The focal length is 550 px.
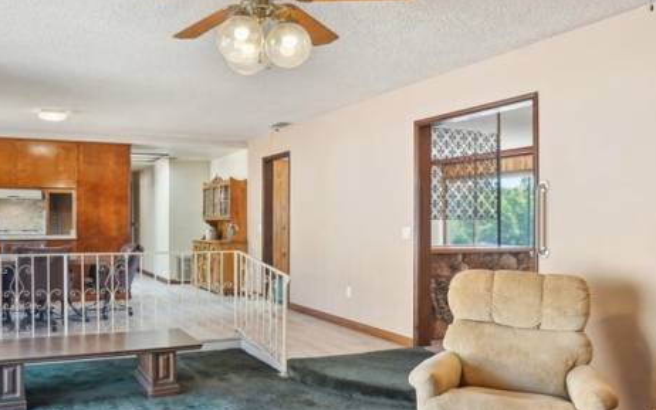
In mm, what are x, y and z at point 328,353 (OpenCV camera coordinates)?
(-13, 1349, 4982)

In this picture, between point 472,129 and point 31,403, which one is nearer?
point 31,403

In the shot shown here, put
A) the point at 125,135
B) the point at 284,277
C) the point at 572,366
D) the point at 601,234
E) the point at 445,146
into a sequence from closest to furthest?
the point at 572,366 < the point at 601,234 < the point at 284,277 < the point at 445,146 < the point at 125,135

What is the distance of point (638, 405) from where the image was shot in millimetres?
3593

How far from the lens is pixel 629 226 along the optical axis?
146 inches

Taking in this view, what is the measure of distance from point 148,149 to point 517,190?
5.78 m

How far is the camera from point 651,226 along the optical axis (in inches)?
142

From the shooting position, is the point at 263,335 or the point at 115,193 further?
the point at 115,193

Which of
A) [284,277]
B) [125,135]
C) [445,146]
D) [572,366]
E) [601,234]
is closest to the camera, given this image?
[572,366]

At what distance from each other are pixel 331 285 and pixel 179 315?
6.12ft

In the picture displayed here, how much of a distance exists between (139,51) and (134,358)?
115 inches

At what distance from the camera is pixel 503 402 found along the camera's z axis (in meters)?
2.86

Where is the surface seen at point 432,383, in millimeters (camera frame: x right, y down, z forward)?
(524, 930, 2936)

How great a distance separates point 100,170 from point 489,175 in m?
5.48

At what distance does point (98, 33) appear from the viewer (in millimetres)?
3633

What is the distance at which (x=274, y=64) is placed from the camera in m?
2.70

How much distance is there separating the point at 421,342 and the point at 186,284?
18.4 ft

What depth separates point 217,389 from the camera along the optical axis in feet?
13.9

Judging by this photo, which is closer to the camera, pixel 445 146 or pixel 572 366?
pixel 572 366

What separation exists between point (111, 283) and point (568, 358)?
378cm

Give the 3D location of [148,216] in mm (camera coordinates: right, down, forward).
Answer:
(-3931, 248, 11583)

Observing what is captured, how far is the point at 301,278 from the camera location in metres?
7.16

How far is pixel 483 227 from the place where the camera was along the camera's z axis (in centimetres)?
824
